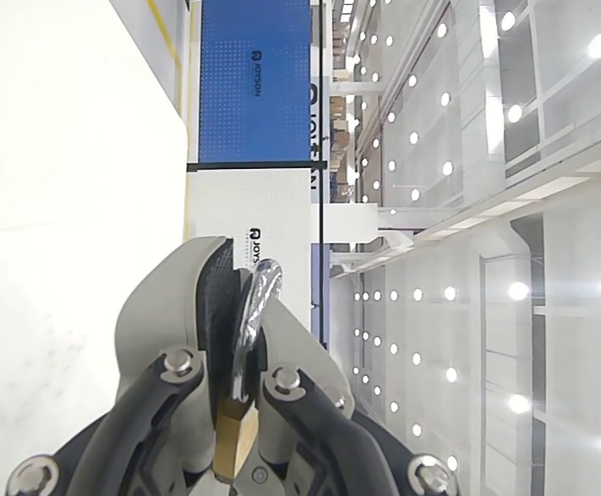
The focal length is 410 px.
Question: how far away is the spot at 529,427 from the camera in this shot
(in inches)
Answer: 291.7 in.

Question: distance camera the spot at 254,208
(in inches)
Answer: 122.6 in.

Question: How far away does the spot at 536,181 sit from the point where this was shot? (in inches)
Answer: 283.4 in.

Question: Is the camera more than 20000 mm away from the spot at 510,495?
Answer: No.

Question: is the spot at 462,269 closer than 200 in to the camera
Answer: No.

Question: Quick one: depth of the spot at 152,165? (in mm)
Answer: 543 mm.

